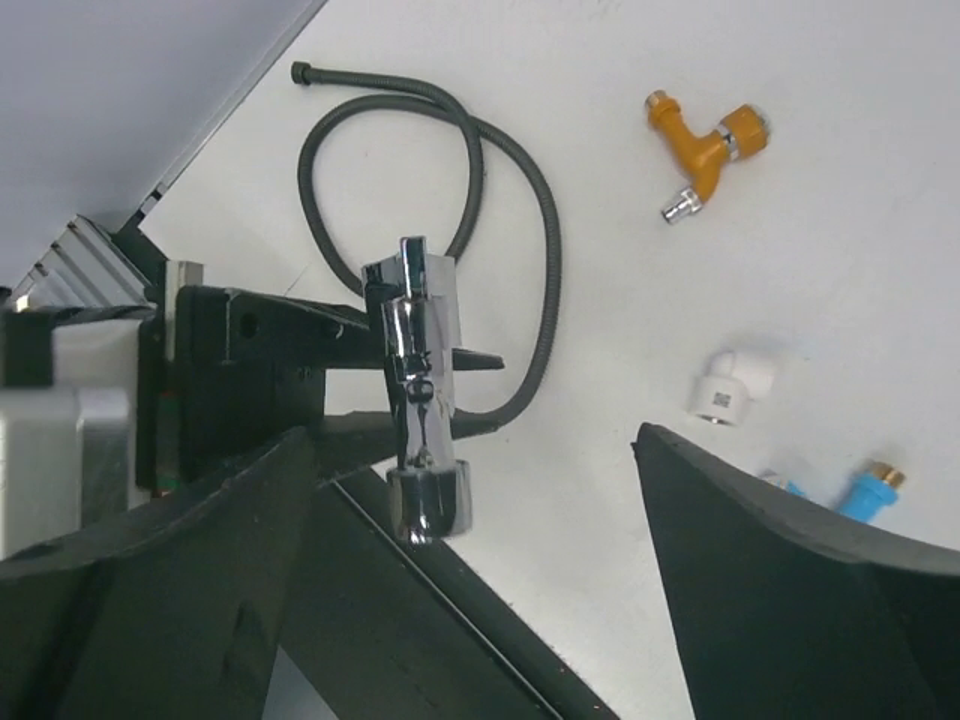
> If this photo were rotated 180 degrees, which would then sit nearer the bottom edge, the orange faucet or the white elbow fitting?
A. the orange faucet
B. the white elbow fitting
A. the orange faucet
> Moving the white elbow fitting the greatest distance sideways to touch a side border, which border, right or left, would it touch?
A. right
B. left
B. left
